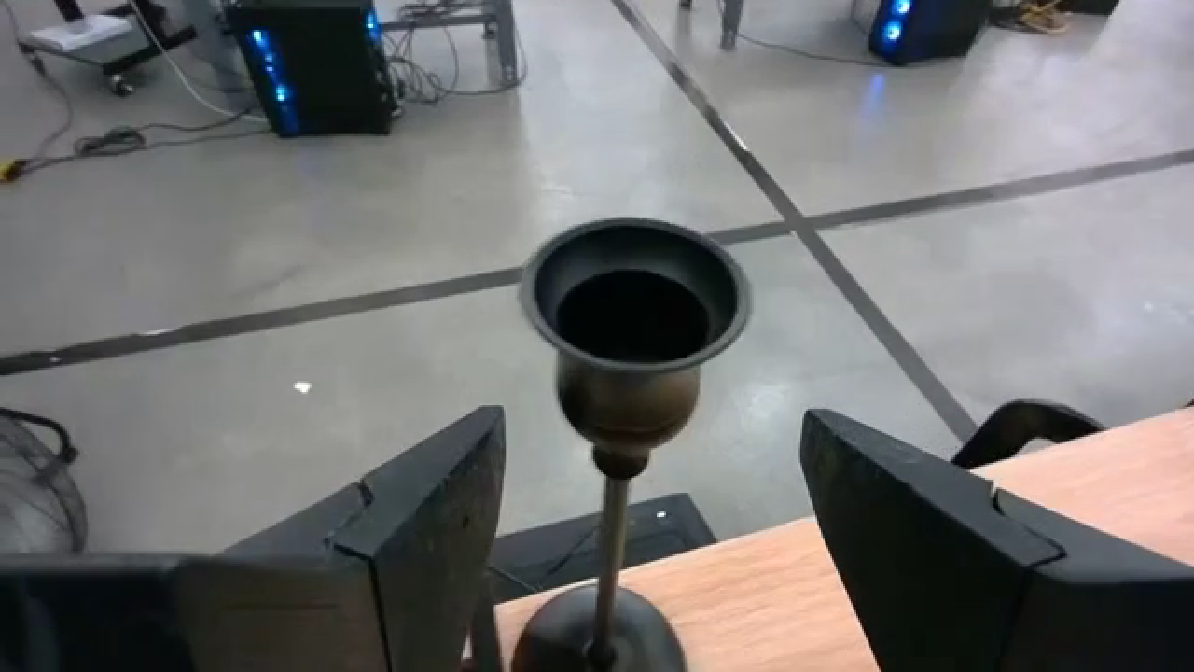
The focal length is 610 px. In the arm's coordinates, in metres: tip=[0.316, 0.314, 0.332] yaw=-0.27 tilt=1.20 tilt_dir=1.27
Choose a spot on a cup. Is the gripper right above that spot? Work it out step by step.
Cup: pixel (635, 312)
Where the gripper would land: (656, 446)
Gap right in the picture ≈ -0.006 m
Gap up in the picture ≈ 0.008 m
Picture right, in the arm's axes = (cos(yaw), sin(yaw)) = (cos(-0.27), sin(-0.27)) = (0.964, -0.267)
Picture up, in the arm's axes = (-sin(yaw), cos(yaw)) = (0.267, 0.964)
Move = gap right × picture right + gap up × picture up = -0.006 × (0.964, -0.267) + 0.008 × (0.267, 0.964) = (-0.004, 0.009) m
Target = tip + move = (0.316, 0.314) + (-0.004, 0.009) = (0.312, 0.323) m
Distance to move = √((-0.004)² + 0.009²) = 0.010 m
Lined up (within 0.02 m)? 0.010 < 0.02, so yes
